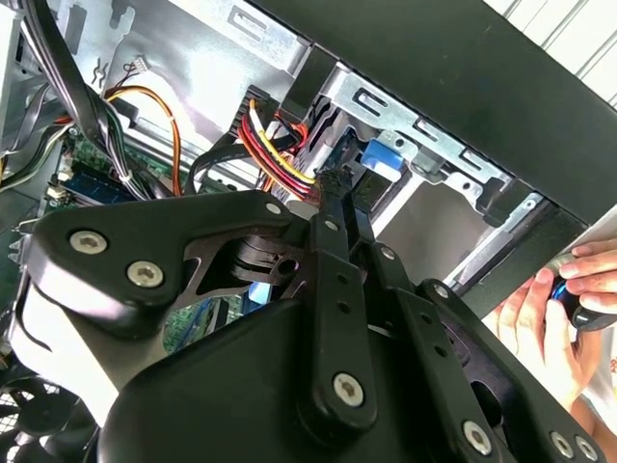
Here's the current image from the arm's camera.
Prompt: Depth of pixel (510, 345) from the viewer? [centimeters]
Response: 39.9 centimeters

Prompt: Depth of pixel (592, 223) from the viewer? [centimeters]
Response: 15.0 centimeters

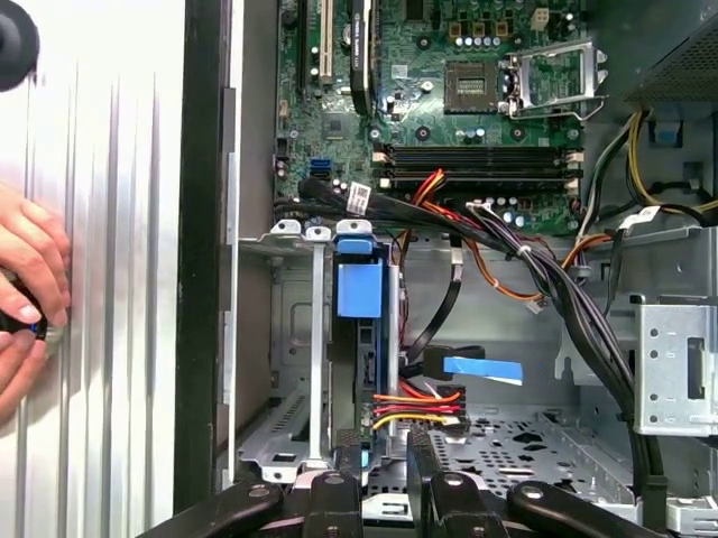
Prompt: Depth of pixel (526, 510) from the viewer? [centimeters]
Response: 10.3 centimeters

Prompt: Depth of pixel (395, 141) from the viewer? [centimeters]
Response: 36.0 centimeters

